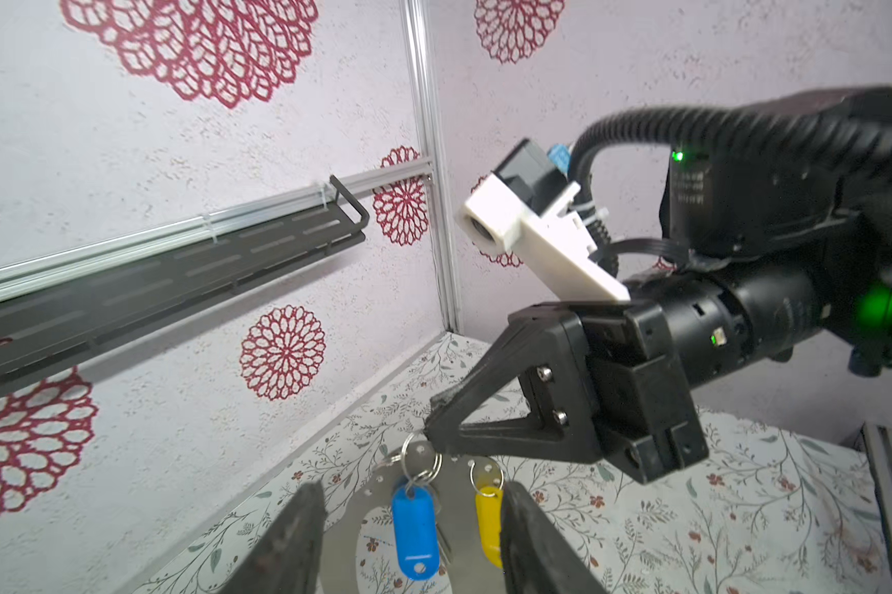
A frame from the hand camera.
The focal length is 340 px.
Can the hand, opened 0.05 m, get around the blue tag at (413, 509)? Yes
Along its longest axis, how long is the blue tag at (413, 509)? Roughly 0.044 m
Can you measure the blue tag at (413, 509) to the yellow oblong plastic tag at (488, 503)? Roughly 0.038 m
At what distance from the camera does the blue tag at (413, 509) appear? Roughly 0.173 m
